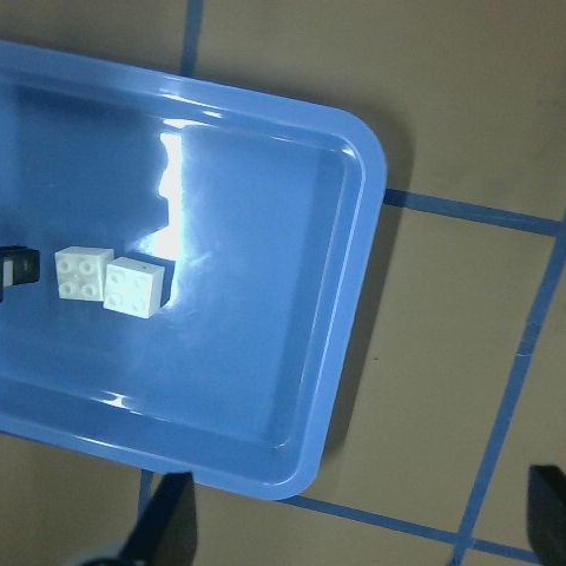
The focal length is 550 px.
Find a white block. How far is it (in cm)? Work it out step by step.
Pixel: (132, 282)
Endpoints: (105, 283), (160, 291)
Size in the image = sqrt((160 - 105)**2 + (291 - 283)**2) = 56 px
True size ~ 3.5 cm
Depth = focal length * true size / size in the image = 550 * 3.5 / 56 = 34.4 cm
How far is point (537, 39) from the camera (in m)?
0.30
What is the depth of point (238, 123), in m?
0.33
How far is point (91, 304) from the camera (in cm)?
39.1
